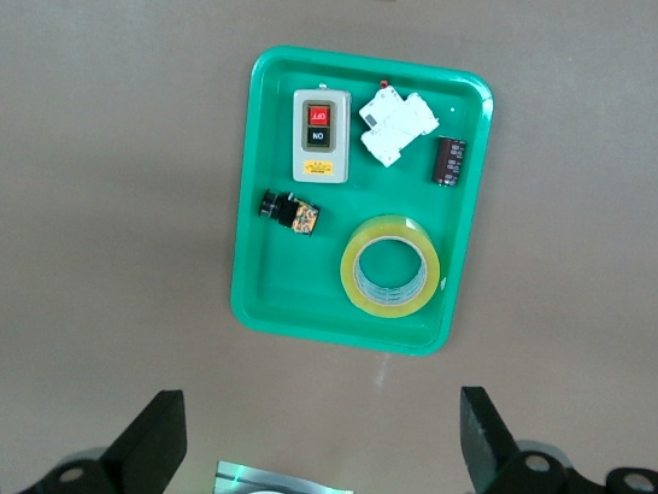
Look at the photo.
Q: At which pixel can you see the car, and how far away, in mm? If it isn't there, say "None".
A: None
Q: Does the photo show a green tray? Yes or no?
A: Yes.
